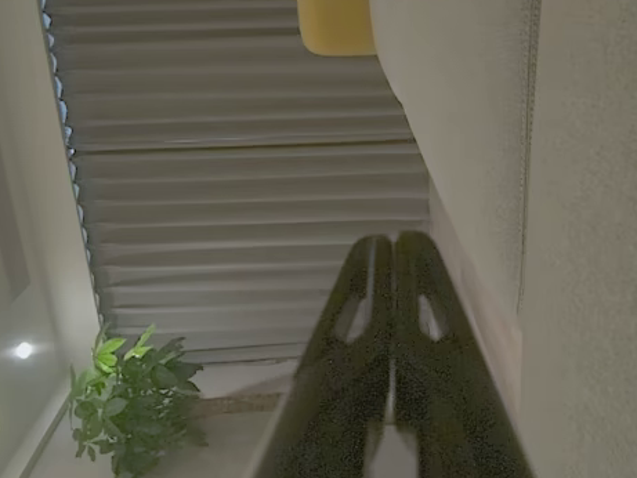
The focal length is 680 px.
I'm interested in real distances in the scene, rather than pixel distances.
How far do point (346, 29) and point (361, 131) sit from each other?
112.3 centimetres

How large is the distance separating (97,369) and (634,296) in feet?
12.085

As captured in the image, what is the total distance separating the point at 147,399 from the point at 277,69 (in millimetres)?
1870

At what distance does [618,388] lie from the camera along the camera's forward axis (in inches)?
10.50

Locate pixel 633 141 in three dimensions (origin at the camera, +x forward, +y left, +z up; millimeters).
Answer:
(243, -118, 36)

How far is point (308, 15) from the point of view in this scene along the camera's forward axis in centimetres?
282.3

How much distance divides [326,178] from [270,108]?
0.526 meters

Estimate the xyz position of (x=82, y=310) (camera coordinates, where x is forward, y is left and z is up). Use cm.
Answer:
(438.9, 144.6, -43.3)

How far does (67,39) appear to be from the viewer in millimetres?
3783

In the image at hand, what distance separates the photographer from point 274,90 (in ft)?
12.580

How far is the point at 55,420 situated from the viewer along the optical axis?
4.148m

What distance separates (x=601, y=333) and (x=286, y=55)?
3.642 meters

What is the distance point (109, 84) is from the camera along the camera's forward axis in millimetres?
3867

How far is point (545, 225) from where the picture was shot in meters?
0.370

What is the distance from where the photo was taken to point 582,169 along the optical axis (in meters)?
0.300

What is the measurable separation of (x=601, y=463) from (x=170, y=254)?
13.427 ft

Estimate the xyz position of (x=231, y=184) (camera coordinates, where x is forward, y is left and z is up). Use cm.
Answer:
(406.4, 50.6, 32.5)

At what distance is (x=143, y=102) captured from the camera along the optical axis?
3.900 m
